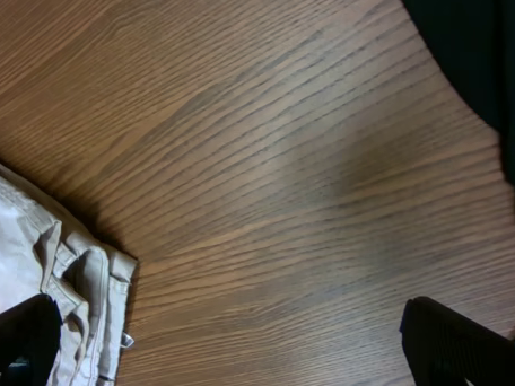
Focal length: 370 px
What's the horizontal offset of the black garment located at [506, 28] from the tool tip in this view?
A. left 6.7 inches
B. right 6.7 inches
B

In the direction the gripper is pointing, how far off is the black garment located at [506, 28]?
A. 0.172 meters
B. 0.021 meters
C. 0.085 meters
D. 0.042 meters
A

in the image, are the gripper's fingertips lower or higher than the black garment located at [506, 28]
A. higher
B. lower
B

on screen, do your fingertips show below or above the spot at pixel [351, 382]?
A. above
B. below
A

